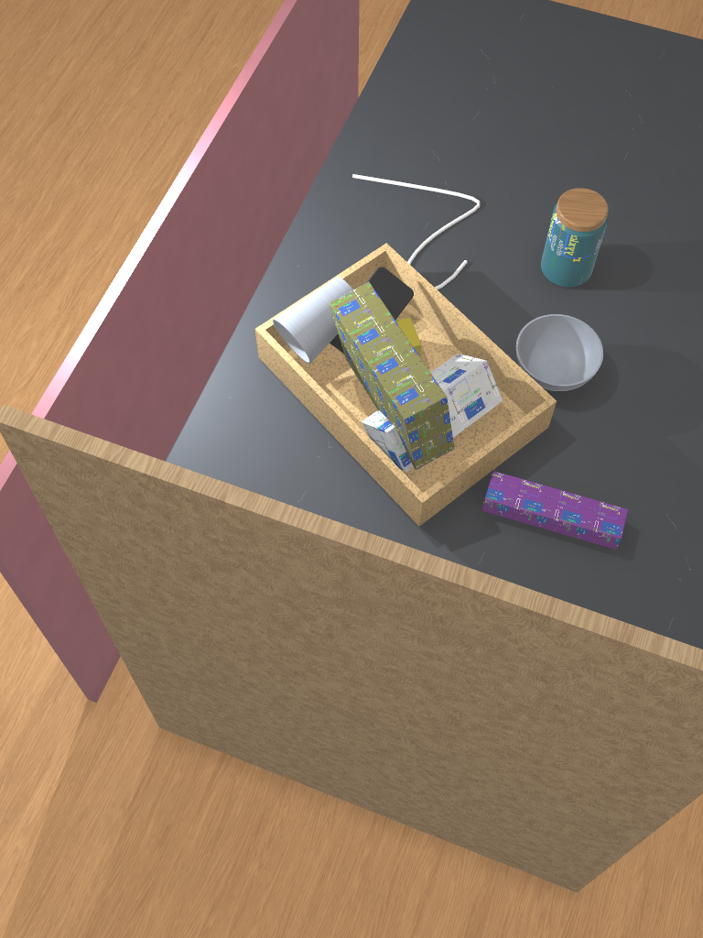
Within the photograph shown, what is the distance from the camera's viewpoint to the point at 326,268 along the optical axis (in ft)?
5.981

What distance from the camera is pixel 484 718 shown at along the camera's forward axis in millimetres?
1367

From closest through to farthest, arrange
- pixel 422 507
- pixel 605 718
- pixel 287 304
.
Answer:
pixel 605 718 → pixel 422 507 → pixel 287 304

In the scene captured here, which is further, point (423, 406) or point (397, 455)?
point (397, 455)

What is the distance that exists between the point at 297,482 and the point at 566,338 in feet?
1.581

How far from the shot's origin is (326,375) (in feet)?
5.644

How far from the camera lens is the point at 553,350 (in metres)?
1.742

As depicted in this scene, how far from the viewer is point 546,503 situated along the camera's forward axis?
5.174 feet

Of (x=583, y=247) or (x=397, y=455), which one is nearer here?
(x=397, y=455)

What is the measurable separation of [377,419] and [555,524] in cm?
29.4

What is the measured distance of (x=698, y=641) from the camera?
4.983ft

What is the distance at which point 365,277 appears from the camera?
5.783ft

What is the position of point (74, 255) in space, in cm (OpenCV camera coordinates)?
(-67.2, -51.9, 270.3)

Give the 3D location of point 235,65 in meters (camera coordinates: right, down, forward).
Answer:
(-0.314, -1.093, 3.017)

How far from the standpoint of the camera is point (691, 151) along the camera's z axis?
6.398 ft

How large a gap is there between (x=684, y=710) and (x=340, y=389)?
78.0 cm

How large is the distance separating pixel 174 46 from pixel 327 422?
1825mm
